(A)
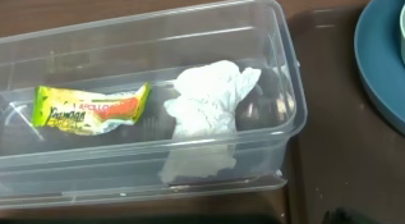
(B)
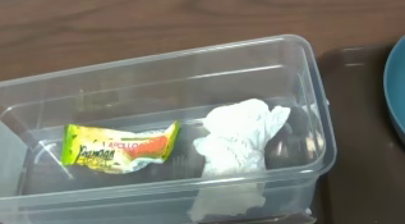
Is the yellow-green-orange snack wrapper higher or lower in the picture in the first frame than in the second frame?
higher
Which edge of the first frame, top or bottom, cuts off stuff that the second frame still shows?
top
